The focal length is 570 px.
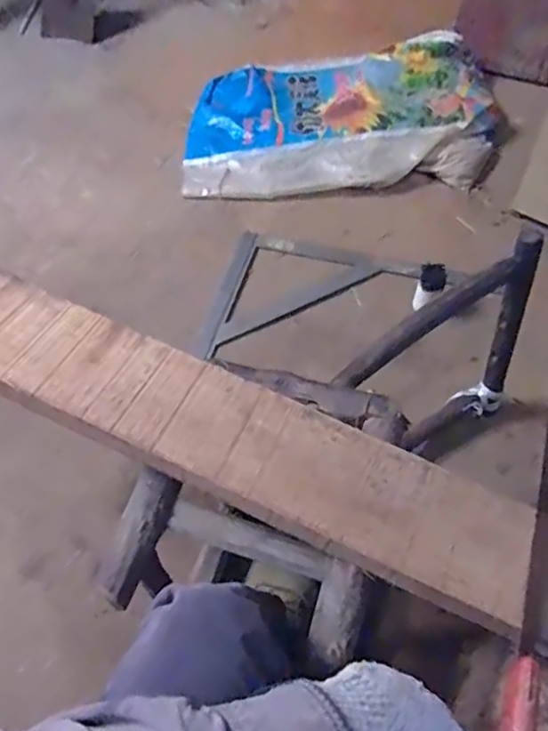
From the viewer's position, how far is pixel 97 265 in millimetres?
1327

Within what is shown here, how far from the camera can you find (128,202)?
1399 millimetres

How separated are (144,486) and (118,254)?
85.0 cm

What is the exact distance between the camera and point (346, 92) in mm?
1555

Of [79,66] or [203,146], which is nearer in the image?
[203,146]

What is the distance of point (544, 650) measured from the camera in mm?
502

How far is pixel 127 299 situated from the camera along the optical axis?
1.31 metres

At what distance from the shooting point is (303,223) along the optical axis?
4.558 feet

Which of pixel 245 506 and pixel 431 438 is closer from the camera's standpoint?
pixel 245 506

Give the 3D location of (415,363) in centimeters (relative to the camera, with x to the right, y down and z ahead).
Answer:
(28.2, -0.4, 114.4)

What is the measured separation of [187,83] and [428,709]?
1626mm

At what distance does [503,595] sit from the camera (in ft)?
1.69

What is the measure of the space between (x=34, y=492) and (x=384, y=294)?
81.9cm

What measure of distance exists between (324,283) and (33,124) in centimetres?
96.4

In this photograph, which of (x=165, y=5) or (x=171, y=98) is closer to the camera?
(x=171, y=98)

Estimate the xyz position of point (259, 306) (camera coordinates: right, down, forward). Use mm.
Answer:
(-32, -129, 1249)

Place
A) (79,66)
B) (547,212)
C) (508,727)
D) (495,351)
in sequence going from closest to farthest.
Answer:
(508,727)
(495,351)
(547,212)
(79,66)

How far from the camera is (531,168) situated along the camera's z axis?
130.2 cm

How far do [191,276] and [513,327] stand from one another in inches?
28.31

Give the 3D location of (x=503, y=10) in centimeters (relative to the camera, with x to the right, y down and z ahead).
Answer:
(64.9, -100.7, 162.1)

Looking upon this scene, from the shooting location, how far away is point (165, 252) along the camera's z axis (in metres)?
1.34

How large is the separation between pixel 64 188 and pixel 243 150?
45.7cm

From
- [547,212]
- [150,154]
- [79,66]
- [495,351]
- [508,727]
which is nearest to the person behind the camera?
[508,727]
